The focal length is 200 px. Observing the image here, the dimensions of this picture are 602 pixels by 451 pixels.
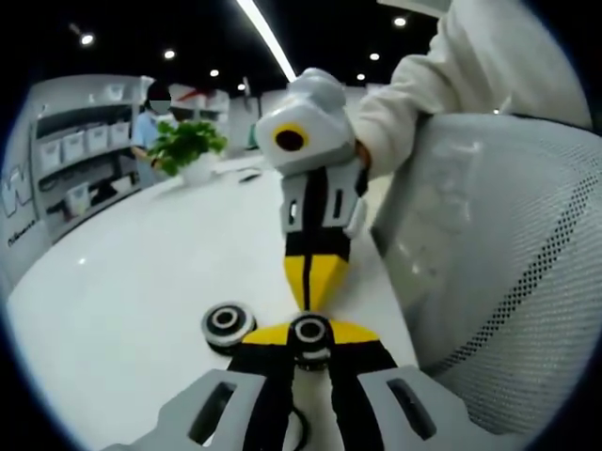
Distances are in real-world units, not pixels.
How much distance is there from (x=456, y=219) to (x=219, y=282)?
252 millimetres

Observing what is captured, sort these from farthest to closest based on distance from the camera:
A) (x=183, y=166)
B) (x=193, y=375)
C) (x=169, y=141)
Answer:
(x=183, y=166) > (x=169, y=141) > (x=193, y=375)

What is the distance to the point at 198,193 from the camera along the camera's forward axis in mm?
594

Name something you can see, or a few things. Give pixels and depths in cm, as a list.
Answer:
- potted plant [184,147]: 63.2 cm
- pale sleeve [413,103]: 20.7 cm

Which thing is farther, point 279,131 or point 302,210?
point 302,210

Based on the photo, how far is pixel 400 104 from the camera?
0.688ft

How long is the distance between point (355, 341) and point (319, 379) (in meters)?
0.05

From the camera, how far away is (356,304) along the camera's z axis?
161mm

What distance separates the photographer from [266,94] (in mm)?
4243

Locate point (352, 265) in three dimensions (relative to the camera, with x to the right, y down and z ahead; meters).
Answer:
(0.051, 0.039, 0.213)

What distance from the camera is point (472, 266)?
12.1 cm

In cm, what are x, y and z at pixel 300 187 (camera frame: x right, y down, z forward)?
(-0.5, -4.0, 18.3)

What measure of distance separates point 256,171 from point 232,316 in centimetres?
80.2

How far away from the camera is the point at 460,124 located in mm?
154

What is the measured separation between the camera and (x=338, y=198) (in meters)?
0.16

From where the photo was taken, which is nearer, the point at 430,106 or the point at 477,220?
the point at 477,220

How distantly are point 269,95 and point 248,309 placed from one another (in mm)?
5505

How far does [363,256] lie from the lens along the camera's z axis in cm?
22.6
